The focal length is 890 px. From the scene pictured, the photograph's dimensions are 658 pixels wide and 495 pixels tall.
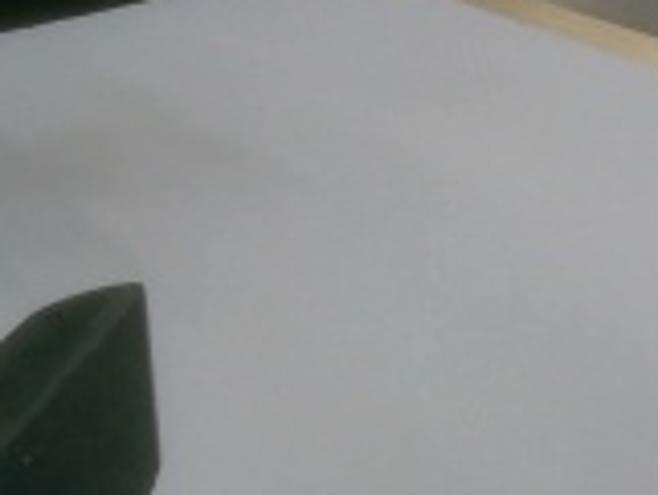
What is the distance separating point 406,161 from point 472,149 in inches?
1.33

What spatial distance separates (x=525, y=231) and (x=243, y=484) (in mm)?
166

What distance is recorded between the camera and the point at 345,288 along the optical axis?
33.1 centimetres

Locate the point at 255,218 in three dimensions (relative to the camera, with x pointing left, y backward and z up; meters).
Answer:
(0.030, -0.375, 0.012)

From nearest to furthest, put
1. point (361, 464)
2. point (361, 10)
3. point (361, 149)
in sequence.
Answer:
point (361, 464), point (361, 149), point (361, 10)

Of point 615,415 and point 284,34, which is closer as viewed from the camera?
point 615,415

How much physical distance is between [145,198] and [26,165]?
67 mm

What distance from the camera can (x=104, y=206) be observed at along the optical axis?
1.275 feet

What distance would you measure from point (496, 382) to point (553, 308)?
0.05m

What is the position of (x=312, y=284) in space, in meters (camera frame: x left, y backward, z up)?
(0.005, -0.334, -0.014)

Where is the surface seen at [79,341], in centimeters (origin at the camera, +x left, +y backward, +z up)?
(2.2, -8.2, -0.9)

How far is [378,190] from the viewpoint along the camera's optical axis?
39.1 cm

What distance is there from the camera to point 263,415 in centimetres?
27.6

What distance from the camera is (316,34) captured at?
55.7cm

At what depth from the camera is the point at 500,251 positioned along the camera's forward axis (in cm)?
34.6

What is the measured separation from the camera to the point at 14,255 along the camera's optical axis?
0.36 m

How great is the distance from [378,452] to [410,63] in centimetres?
30.5

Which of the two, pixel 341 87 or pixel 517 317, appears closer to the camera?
pixel 517 317

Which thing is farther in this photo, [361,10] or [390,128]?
[361,10]

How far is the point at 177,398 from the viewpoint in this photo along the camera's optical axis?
0.28m

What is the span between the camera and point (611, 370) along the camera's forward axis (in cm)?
28.5

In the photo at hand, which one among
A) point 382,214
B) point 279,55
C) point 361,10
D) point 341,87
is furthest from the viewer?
point 361,10

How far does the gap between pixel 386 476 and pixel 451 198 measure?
0.526 ft
